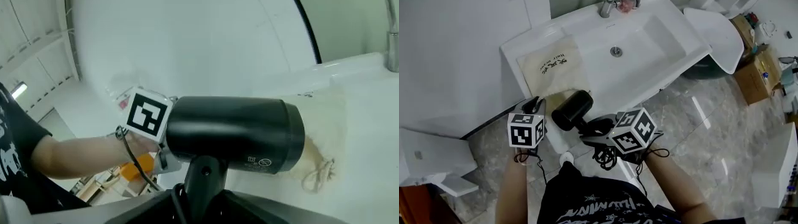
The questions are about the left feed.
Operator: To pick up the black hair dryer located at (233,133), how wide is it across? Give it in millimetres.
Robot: 65 millimetres.
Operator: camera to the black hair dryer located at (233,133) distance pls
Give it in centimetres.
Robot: 10.3 centimetres.
